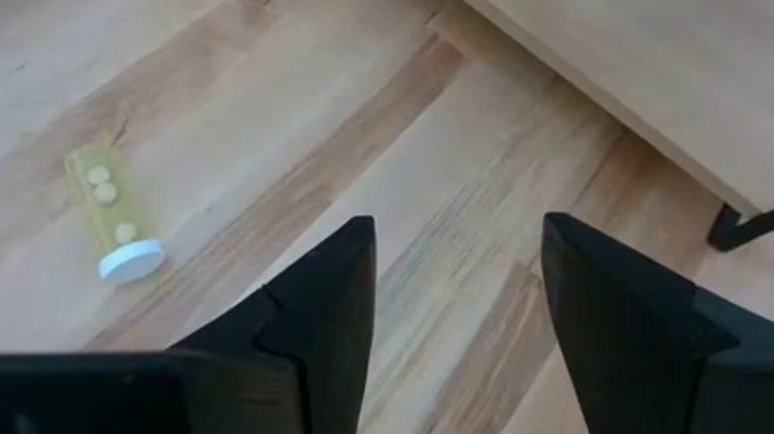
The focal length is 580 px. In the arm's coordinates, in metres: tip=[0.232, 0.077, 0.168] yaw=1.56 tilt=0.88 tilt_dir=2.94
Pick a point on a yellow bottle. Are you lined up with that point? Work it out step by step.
Yellow bottle: pixel (116, 216)
Going straight down, the gripper lands at: (342, 368)
Error right in the image ~ -0.111 m
Error up in the image ~ 0.064 m
Image right, in the arm's axes = (cos(yaw), sin(yaw)) = (cos(1.56), sin(1.56)) = (0.011, 1.000)
Image up, in the arm's axes = (-sin(yaw), cos(yaw)) = (-1.000, 0.011)
Move = error right * image right + error up * image up = -0.111 * (0.011, 1.000) + 0.064 * (-1.000, 0.011) = (-0.065, -0.110) m
Goal = tip + move = (0.232, 0.077) + (-0.065, -0.110) = (0.167, -0.033) m
Length of the move = sqrt((-0.065)**2 + (-0.110)**2) = 0.128 m
Lined up (within 0.02 m)? 0.128 >= 0.02, so no
